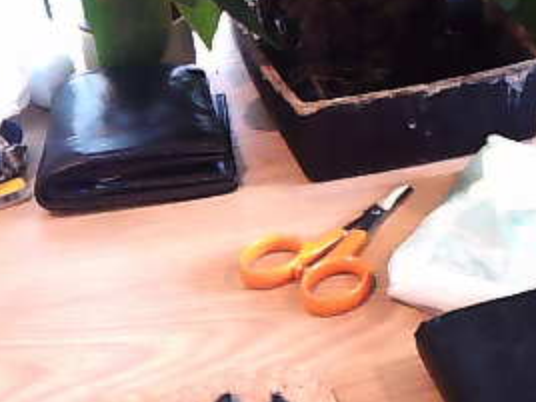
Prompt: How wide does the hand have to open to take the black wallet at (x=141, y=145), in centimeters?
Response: around 8.8 centimeters

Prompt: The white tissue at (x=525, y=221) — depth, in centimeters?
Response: around 33.4 centimeters

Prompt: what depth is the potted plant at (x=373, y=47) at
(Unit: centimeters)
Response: around 47.9 centimeters

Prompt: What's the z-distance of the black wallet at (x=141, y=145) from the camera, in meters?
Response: around 0.424 meters

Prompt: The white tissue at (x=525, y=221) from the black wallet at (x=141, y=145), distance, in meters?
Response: around 0.179 meters

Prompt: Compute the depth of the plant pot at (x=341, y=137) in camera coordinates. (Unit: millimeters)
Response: around 412 millimeters

